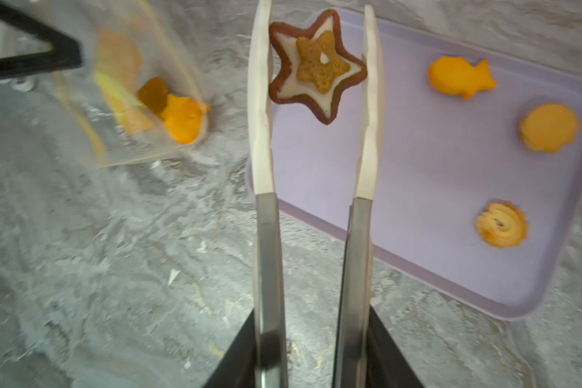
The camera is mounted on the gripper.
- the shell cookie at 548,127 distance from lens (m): 0.209
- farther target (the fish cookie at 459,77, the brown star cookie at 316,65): fish cookie
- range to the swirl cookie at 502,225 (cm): 21.9
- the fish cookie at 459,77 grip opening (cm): 3.5
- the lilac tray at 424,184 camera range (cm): 23.7
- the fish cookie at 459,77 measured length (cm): 6.4
